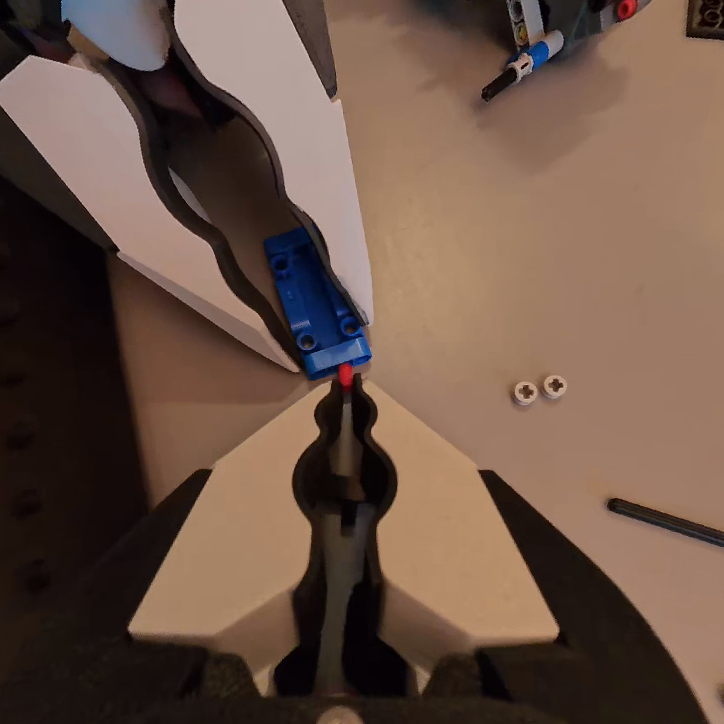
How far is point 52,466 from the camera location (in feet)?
0.425

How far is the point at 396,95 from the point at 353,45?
0.033m

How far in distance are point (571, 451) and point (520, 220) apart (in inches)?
3.51

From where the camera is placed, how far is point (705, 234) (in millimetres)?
175

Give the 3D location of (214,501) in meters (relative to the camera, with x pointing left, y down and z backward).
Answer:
(0.029, 0.028, -0.081)

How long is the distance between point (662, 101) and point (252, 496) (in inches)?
8.67

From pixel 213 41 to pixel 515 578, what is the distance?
0.132 m

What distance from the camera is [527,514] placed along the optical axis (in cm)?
8.2

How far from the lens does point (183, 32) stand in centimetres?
11.4

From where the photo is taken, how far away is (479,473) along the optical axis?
9.2 cm

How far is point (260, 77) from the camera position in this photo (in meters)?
0.120

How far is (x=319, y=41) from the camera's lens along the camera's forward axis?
0.394 ft

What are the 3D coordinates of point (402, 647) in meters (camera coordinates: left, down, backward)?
(-0.007, 0.048, -0.067)

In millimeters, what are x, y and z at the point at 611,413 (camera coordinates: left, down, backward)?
(-83, 20, -151)

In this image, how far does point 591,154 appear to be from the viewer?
0.191 m

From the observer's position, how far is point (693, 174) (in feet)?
0.608
